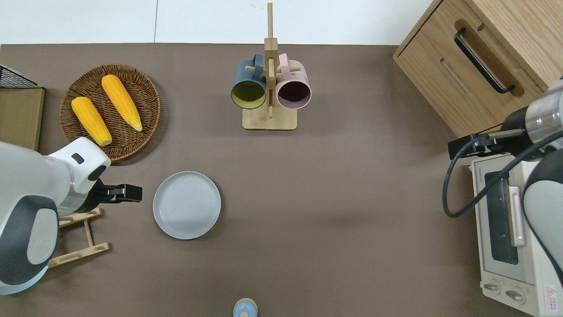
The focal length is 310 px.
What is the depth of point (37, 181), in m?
0.395
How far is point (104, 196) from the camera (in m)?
0.556
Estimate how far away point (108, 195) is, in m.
0.566
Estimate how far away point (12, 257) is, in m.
0.351
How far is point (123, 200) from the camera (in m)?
0.607
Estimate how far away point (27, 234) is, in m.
0.362
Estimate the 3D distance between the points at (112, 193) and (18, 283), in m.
0.216
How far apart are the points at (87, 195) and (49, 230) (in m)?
0.119
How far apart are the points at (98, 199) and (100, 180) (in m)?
0.034
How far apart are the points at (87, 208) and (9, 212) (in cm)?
17.5
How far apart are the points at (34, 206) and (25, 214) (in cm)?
1.3
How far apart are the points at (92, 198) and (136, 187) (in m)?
0.089
